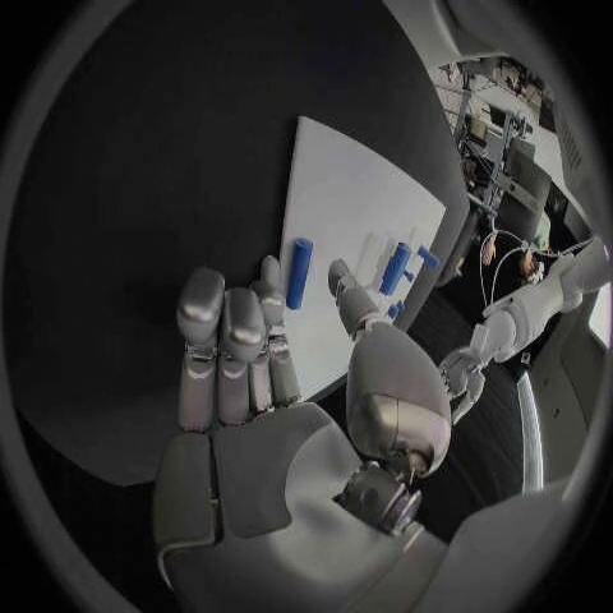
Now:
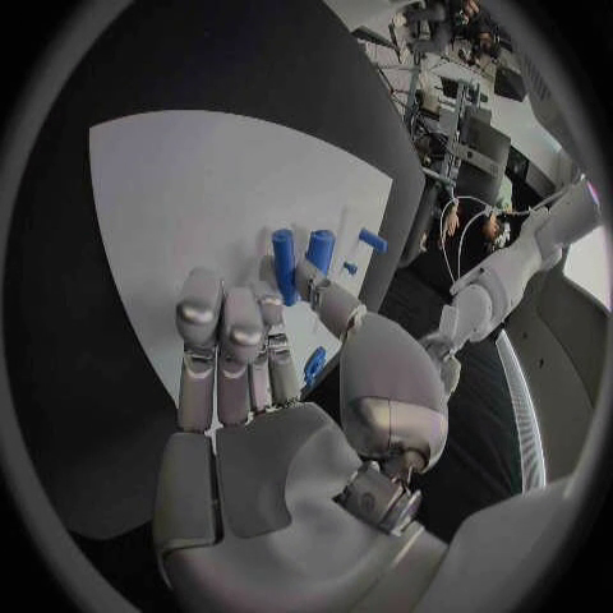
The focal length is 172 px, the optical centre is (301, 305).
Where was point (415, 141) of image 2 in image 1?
[462, 164]
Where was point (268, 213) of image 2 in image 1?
[374, 221]
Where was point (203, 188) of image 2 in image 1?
[348, 192]
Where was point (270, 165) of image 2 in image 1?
[382, 188]
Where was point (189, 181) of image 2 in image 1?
[343, 185]
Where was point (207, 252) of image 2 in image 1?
[338, 236]
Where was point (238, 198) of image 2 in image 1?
[363, 206]
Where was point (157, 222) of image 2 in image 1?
[319, 205]
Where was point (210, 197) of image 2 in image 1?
[350, 200]
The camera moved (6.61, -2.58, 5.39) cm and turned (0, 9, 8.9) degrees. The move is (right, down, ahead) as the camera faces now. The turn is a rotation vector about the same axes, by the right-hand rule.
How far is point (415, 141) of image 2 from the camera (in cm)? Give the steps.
Same point in image 1: (462, 164)
Lens distortion: too large to triangulate
Depth ≈ 91.3 cm
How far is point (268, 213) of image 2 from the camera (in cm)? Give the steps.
Same point in image 1: (374, 221)
Lens distortion: too large to triangulate
Depth ≈ 12.7 cm
